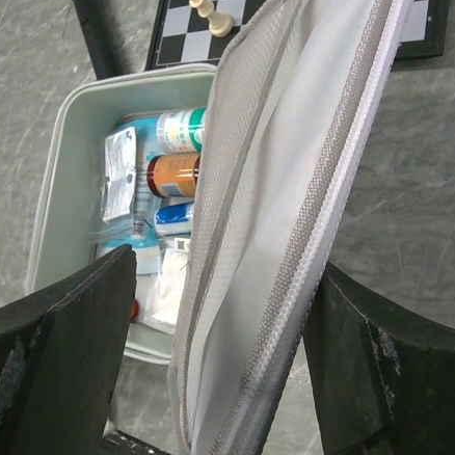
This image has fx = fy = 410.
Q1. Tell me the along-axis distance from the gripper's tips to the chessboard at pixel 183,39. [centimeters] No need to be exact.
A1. 36

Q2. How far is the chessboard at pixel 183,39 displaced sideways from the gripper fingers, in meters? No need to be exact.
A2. 0.05 left

